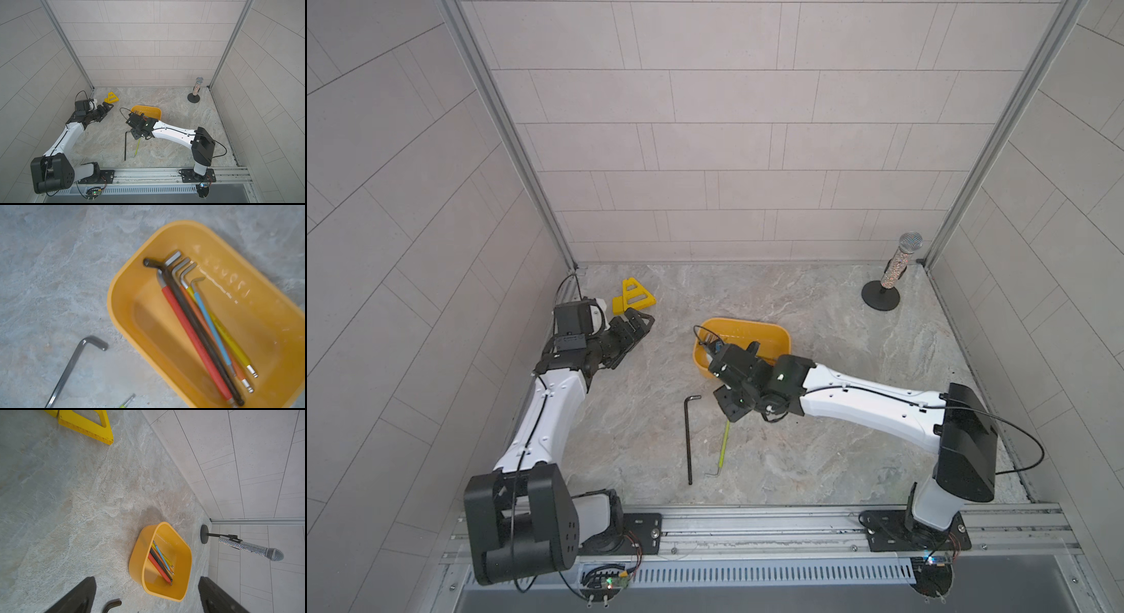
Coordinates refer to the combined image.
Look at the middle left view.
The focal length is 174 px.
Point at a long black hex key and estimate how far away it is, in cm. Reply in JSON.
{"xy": [54, 397], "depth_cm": 27.5}
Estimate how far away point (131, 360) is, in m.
0.276
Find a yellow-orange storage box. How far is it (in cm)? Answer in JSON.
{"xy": [116, 309], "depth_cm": 23.0}
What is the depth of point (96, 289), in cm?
29.6
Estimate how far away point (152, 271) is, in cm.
27.8
